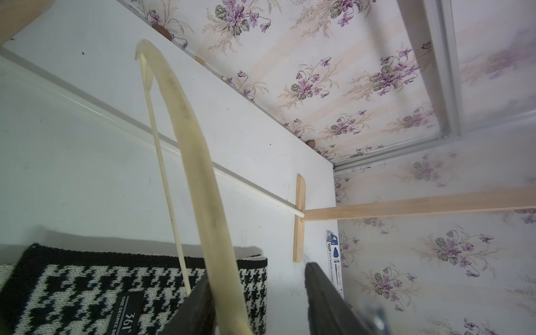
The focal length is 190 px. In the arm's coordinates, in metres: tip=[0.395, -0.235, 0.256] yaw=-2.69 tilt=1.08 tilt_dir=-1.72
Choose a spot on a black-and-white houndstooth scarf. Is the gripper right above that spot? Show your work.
Black-and-white houndstooth scarf: pixel (58, 294)
Going straight down, the gripper lands at: (132, 249)
Offset right in the picture ≈ -0.062 m
Offset up in the picture ≈ -0.036 m
Picture right, in the arm's axes = (cos(yaw), sin(yaw)) = (cos(-2.69), sin(-2.69)) = (-0.900, -0.436)
Picture up, in the arm's axes = (-sin(yaw), cos(yaw)) = (0.436, -0.900)
Move = offset right · picture right + offset up · picture up = -0.062 · (-0.900, -0.436) + (-0.036) · (0.436, -0.900) = (0.040, 0.059) m
Goal = tip + move = (0.395, -0.235) + (0.040, 0.059) = (0.435, -0.176) m
Length of the move = √(0.040² + 0.059²) = 0.071 m
Lined up (within 0.02 m)? 0.071 ≥ 0.02, so no
